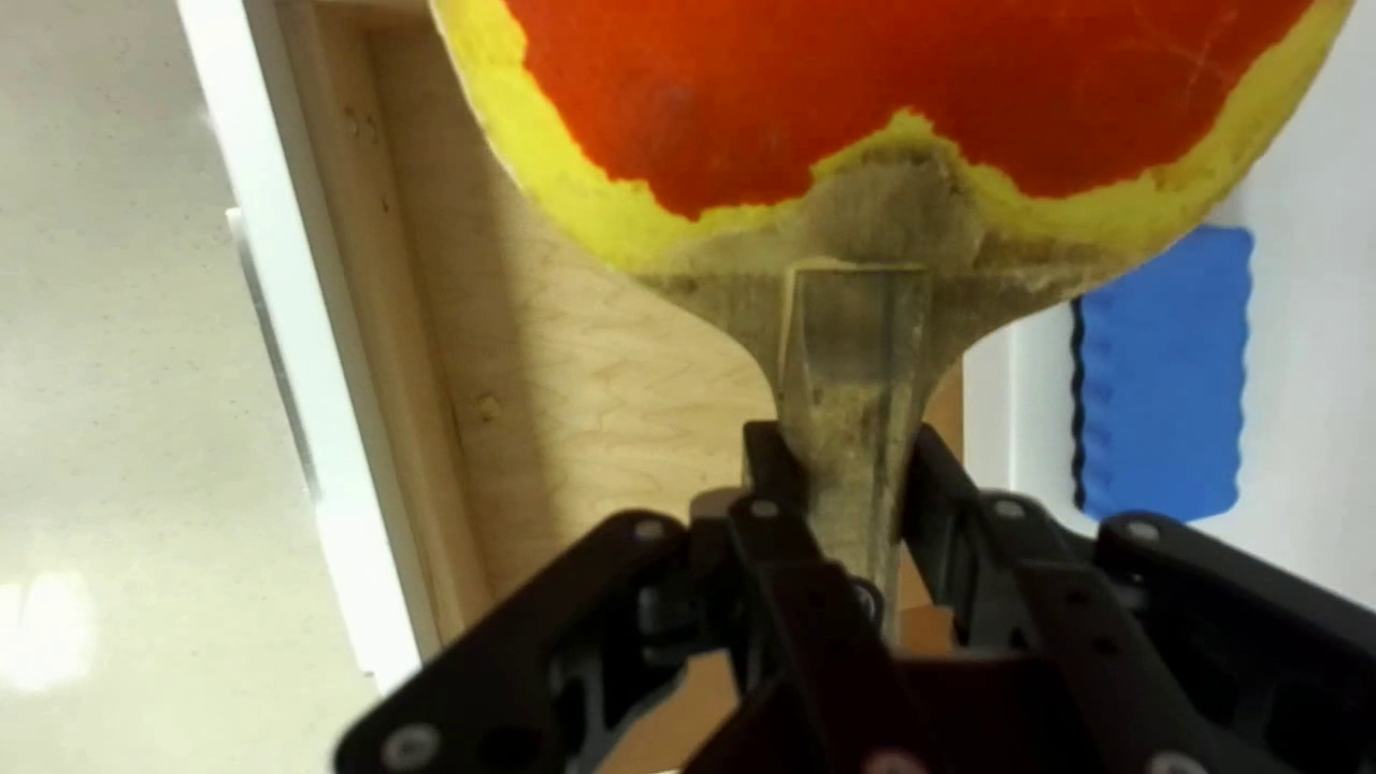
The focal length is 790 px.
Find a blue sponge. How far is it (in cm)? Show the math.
Position in the image: (1167, 375)
Endpoints: (1074, 368), (1245, 376)
Apparent size = √((1245 − 1074)² + (376 − 368)²) = 171 px
Actual size ≈ 6.1 cm
Distance = focal length × actual size ÷ apparent size = 790 × 6.1 ÷ 171 = 28.2 cm
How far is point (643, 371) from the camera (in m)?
0.432
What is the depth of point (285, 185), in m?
0.256
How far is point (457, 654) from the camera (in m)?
0.093
